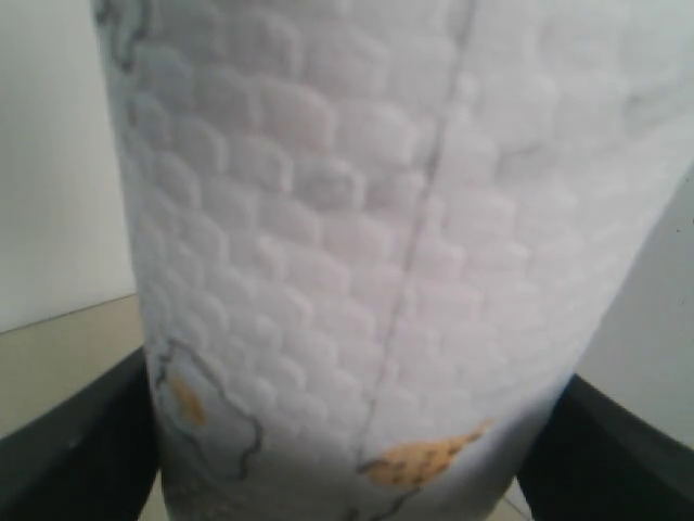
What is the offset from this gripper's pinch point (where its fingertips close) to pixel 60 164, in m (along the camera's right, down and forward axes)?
(-0.312, -0.112, 0.471)

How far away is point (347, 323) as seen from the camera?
0.061 m

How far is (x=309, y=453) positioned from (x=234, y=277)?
27 millimetres

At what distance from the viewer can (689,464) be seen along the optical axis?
0.069 meters

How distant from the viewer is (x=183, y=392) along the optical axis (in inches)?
2.92

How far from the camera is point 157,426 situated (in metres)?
0.089

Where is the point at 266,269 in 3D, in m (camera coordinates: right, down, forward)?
(-0.009, 0.004, 0.059)

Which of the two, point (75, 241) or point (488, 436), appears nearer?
point (488, 436)

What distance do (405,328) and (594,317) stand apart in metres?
0.028

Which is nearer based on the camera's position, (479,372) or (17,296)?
(479,372)

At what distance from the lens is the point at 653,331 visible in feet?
1.300

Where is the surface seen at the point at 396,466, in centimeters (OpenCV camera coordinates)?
(0.7, 3.0, 7.1)

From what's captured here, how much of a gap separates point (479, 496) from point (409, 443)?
0.035ft

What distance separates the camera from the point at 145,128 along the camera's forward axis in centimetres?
5.7

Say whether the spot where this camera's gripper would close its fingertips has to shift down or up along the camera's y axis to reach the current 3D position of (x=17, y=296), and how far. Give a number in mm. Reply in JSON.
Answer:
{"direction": "down", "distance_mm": 38}

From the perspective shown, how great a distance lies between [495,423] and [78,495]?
57 mm

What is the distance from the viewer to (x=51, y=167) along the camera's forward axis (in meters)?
0.587

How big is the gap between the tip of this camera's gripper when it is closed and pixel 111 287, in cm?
66.3

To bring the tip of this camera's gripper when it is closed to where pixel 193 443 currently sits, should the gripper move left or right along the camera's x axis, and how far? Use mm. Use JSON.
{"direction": "left", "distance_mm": 22}

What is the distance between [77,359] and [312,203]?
2.210 feet

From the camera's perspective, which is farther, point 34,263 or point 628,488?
point 34,263

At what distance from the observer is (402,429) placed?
0.069 m

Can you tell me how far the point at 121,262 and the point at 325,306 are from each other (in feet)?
2.304

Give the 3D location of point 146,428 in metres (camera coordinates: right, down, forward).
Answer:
(-0.034, 0.033, 0.093)

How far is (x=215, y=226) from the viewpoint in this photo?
5.9 centimetres
